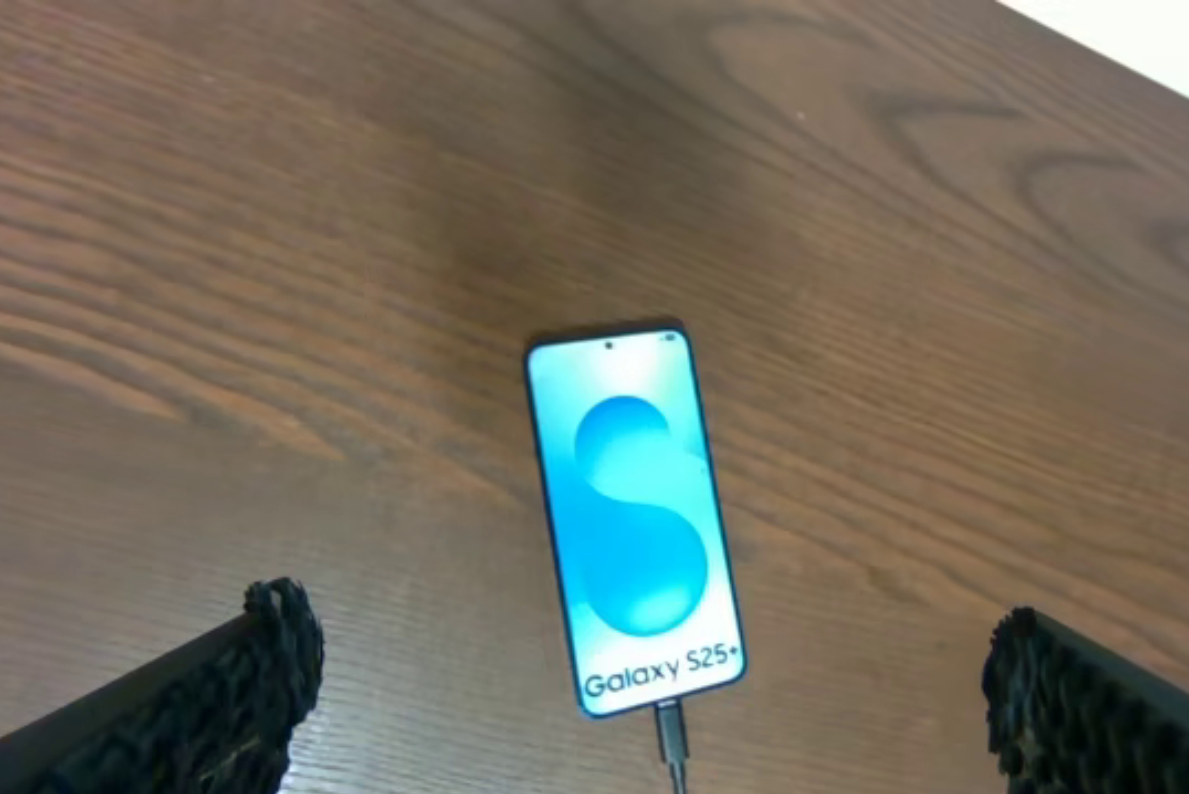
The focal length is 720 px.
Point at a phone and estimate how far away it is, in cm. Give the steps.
Position in the image: (611, 374)
Opposite edges: (551, 529), (717, 503)
Size in pixels = √((717 - 551)² + (529 - 503)²) = 168 px
Physical size ≈ 7.3 cm
Distance = focal length · physical size / size in pixels = 720 · 7.3 / 168 = 31.3 cm
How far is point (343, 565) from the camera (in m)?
0.281
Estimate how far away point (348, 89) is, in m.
0.306
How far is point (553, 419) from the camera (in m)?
0.304
